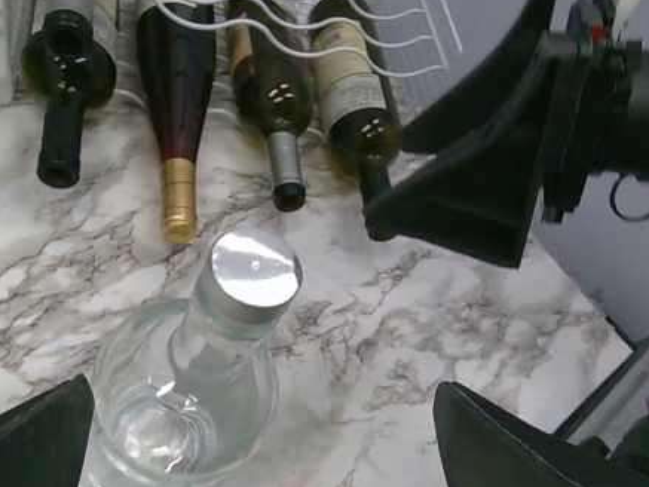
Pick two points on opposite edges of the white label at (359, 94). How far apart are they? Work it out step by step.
Physical size ~ 6.3 cm
Edge pixels: (321, 114), (381, 84)
Size in pixels = sqrt((381 - 321)**2 + (114 - 84)**2) = 67 px
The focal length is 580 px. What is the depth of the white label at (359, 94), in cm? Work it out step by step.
Depth = focal length * physical size / size in pixels = 580 * 6.3 / 67 = 54.5 cm
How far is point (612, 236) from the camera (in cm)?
65.3
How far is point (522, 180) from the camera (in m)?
0.26
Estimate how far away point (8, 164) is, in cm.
46.4
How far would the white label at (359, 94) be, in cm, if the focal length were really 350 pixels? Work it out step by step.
Depth = focal length * physical size / size in pixels = 350 * 6.3 / 67 = 32.9 cm
